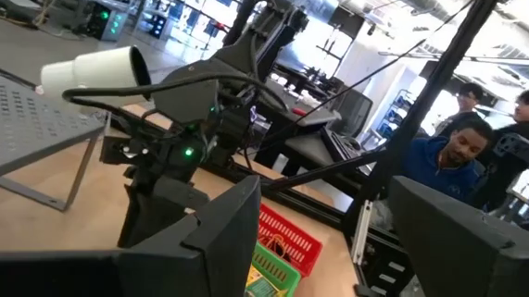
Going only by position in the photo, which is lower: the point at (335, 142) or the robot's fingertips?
the robot's fingertips
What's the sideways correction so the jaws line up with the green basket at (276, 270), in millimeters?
left: 44
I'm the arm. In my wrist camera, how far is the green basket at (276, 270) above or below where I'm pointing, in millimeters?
down: 282
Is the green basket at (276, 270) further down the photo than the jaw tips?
yes
